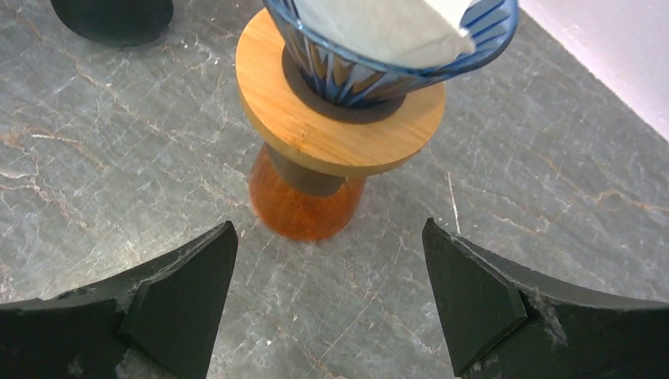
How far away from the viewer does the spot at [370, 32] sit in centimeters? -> It's about 8.7 centimetres away.
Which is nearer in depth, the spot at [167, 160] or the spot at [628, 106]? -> Should be the spot at [167, 160].
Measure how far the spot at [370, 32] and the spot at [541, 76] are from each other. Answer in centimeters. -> Roughly 42.3 centimetres in a straight line.
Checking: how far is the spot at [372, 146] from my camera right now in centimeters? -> 14.5 centimetres, roughly.
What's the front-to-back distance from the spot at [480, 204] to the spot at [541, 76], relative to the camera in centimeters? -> About 9.5 centimetres.
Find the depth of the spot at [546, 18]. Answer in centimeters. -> About 46.2 centimetres.
